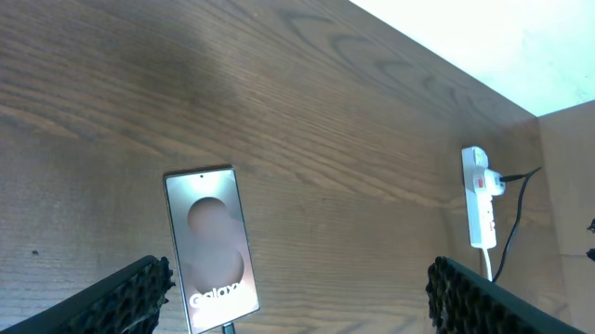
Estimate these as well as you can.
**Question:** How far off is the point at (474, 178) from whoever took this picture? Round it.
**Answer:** 61cm

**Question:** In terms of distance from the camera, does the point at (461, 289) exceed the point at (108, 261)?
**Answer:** no

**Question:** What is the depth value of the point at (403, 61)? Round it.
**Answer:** 59cm

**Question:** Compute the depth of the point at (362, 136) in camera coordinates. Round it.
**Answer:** 49cm

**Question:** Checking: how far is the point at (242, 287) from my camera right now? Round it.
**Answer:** 33cm

